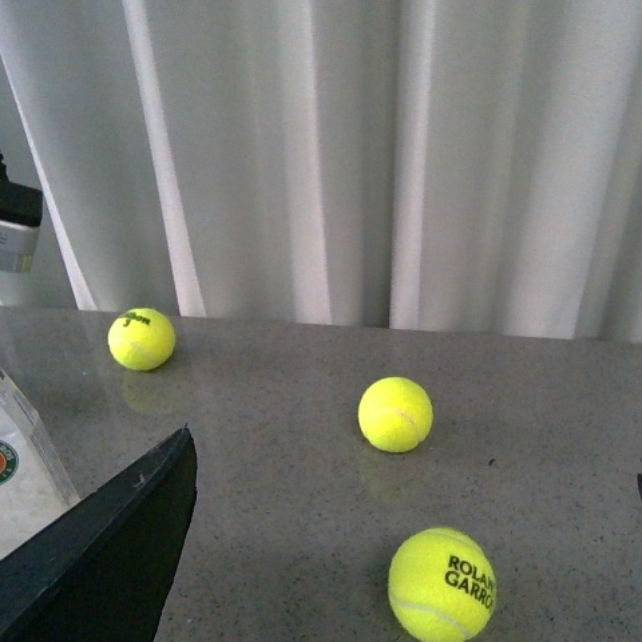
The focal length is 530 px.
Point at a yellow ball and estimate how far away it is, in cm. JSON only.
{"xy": [440, 571], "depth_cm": 30.5}
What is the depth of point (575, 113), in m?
0.538
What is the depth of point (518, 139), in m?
0.576
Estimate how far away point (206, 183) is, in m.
0.607
